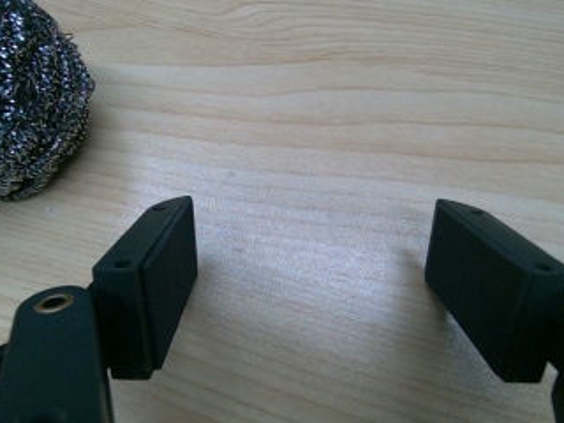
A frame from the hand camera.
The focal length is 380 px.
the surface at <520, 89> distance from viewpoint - 145 millimeters
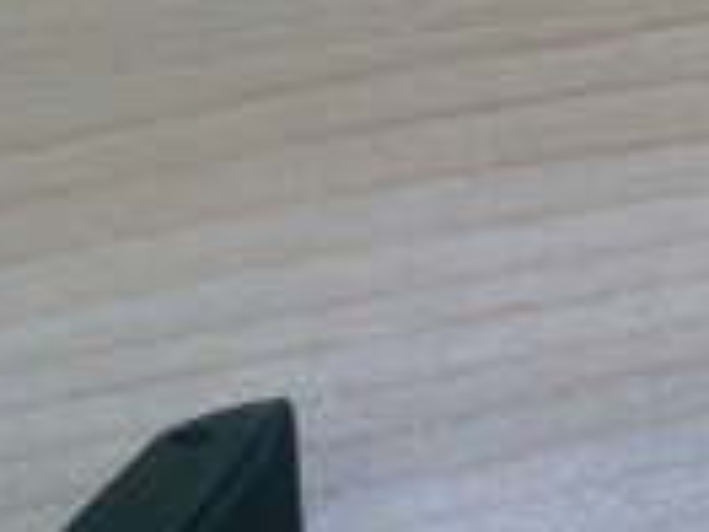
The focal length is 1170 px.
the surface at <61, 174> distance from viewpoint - 145 millimeters
